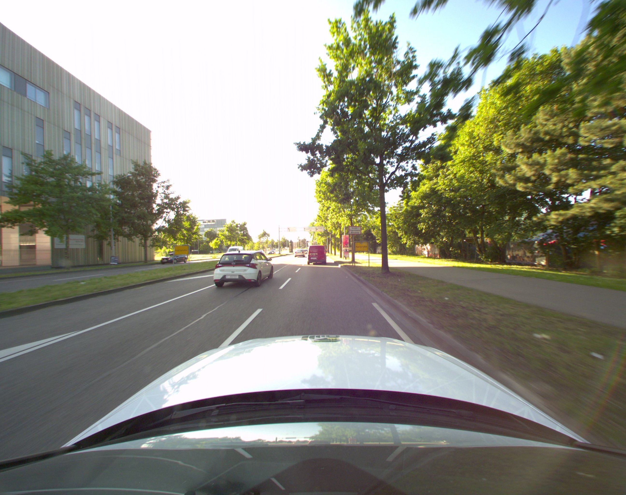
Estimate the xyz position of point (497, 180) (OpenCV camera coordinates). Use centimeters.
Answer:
(1048, -377, 1360)

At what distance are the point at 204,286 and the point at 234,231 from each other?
180 feet

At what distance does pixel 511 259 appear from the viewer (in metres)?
19.4

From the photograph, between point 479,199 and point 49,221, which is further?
point 49,221

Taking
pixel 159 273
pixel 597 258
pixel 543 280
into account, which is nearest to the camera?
pixel 543 280

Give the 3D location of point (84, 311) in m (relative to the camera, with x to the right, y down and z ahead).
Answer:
(-5.83, 1.61, 5.87)

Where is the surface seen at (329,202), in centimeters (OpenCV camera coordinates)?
(116, -410, 2228)

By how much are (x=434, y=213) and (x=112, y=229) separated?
34583 mm

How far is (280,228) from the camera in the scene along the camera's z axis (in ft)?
184

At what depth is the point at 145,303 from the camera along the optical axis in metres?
6.61

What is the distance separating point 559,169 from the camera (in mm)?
11271

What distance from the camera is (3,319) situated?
514cm

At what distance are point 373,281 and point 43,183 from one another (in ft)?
93.1

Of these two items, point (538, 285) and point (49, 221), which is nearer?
point (538, 285)

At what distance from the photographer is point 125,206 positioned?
27.9 meters

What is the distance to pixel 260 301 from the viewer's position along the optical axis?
6.67 metres

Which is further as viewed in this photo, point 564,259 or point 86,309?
point 564,259

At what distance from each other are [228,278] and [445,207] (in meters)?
19.4

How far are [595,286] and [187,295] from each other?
479 inches

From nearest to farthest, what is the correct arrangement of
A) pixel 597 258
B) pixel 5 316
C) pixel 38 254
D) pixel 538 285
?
1. pixel 5 316
2. pixel 538 285
3. pixel 597 258
4. pixel 38 254

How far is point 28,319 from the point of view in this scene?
17.2 ft

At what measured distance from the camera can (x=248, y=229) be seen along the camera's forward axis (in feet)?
239

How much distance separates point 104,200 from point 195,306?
24306 mm
